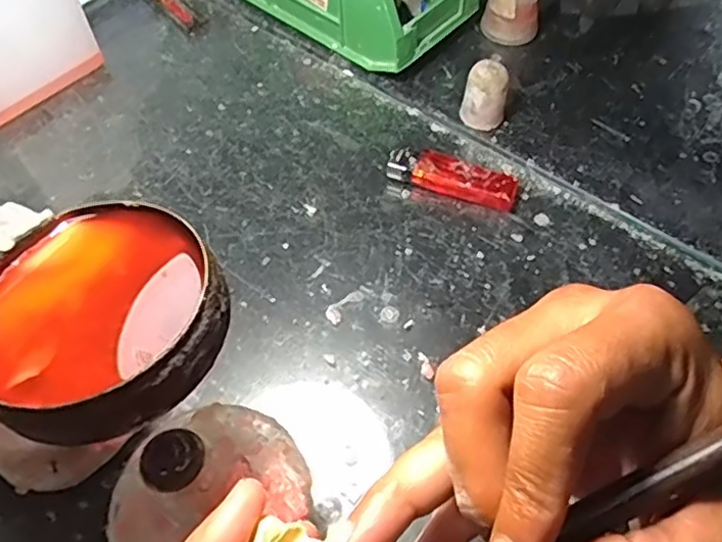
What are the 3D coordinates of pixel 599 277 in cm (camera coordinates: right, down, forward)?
(14.1, 0.3, 36.4)

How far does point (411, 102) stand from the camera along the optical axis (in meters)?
0.442

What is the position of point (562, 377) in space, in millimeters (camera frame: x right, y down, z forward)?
(48, 25, 149)

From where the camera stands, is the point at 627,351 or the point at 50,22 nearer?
the point at 627,351

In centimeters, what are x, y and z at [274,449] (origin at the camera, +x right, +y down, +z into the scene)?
(-3.3, 7.0, 25.9)

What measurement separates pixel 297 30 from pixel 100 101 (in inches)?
5.91

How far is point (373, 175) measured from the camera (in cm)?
40.5

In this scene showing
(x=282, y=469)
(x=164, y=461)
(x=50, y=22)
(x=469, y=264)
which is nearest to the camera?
(x=164, y=461)

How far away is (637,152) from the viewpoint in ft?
1.341

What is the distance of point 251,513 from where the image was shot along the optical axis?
170 mm

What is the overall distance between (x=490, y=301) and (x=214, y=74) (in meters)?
0.259

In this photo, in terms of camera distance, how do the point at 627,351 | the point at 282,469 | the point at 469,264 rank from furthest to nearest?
the point at 469,264
the point at 282,469
the point at 627,351

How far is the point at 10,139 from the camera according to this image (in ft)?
1.398

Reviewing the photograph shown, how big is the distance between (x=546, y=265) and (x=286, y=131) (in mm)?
193

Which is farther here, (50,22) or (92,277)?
(50,22)

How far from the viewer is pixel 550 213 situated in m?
0.386

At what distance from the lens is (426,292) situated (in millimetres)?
359

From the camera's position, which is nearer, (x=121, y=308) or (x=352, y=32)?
(x=121, y=308)

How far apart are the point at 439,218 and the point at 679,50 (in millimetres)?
253

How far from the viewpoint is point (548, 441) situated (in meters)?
0.148

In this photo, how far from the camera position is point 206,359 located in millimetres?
194

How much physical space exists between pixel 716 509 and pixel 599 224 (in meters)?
0.245

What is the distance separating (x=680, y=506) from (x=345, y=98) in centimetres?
34.7
